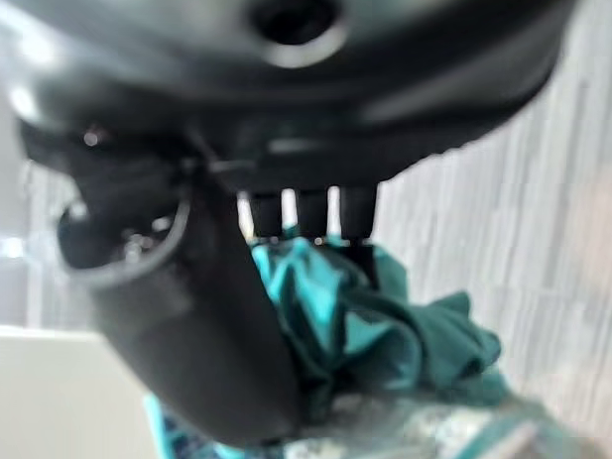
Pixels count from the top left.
does point (x=425, y=124) sit closer to the lens than point (x=399, y=399) does
Yes or no?
Yes.

How far does point (x=380, y=158) sit from point (x=433, y=310)?
Roughly 6.7cm.

Check whether point (x=275, y=438) lies at a greater depth than point (x=433, y=310). Yes or no?
No.

What's the camera depth reading for point (x=380, y=158)?
Roughly 6.9cm.

Give me the depth of point (x=199, y=409).
Roughly 7.3cm.

